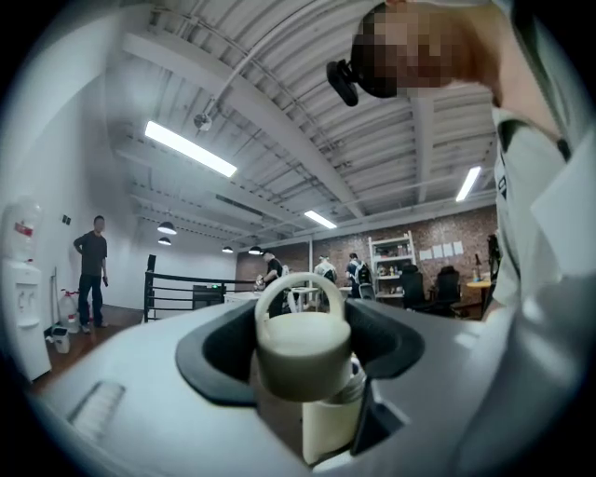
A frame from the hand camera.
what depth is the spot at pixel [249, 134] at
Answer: 1.65 m
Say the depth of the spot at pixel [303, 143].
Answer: 1.66 m
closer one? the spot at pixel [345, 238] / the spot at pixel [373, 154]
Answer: the spot at pixel [373, 154]
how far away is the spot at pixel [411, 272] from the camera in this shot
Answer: 2.35 m
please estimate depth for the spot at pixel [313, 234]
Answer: 4.89 m
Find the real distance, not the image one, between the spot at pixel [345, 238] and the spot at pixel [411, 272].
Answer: 2.13 m
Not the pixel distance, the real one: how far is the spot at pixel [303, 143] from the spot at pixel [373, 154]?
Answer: 1.18 m
